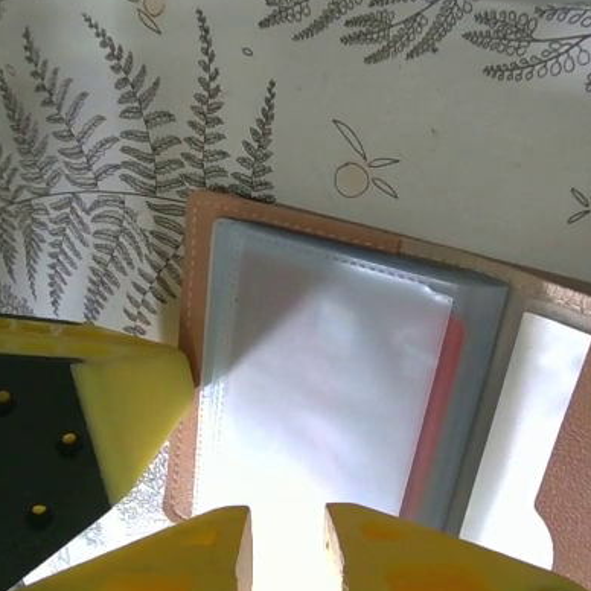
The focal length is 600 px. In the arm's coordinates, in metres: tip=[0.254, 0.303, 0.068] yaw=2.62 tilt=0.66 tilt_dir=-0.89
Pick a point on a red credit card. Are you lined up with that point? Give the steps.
Red credit card: pixel (444, 399)
Where the gripper would land if it went straight down: (399, 440)
Error right in the picture ≈ 0.010 m
Error up in the picture ≈ 0.011 m
Picture right, in the arm's axes = (cos(yaw), sin(yaw)) = (cos(2.62), sin(2.62)) = (-0.867, 0.498)
Picture up, in the arm's axes = (-sin(yaw), cos(yaw)) = (-0.498, -0.867)
Move = error right * picture right + error up * picture up = 0.010 * (-0.867, 0.498) + 0.011 * (-0.498, -0.867) = (-0.014, -0.005) m
Goal = tip + move = (0.254, 0.303) + (-0.014, -0.005) = (0.240, 0.298) m
Distance to move = sqrt((-0.014)^2 + (-0.005)^2) = 0.015 m
Lined up (within 0.02 m)? 0.015 < 0.02, so yes
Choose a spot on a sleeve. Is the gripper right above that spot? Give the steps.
Sleeve: pixel (323, 384)
Where the gripper would land if it went straight down: (399, 440)
Error right in the picture ≈ -0.019 m
Error up in the picture ≈ 0.009 m
Picture right, in the arm's axes = (cos(yaw), sin(yaw)) = (cos(2.62), sin(2.62)) = (-0.867, 0.498)
Picture up, in the arm's axes = (-sin(yaw), cos(yaw)) = (-0.498, -0.867)
Move = error right * picture right + error up * picture up = -0.019 * (-0.867, 0.498) + 0.009 * (-0.498, -0.867) = (0.012, -0.017) m
Goal = tip + move = (0.254, 0.303) + (0.012, -0.017) = (0.266, 0.286) m
Distance to move = sqrt(0.012^2 + (-0.017)^2) = 0.021 m
Lined up (within 0.02 m)? 0.021 >= 0.02, so no
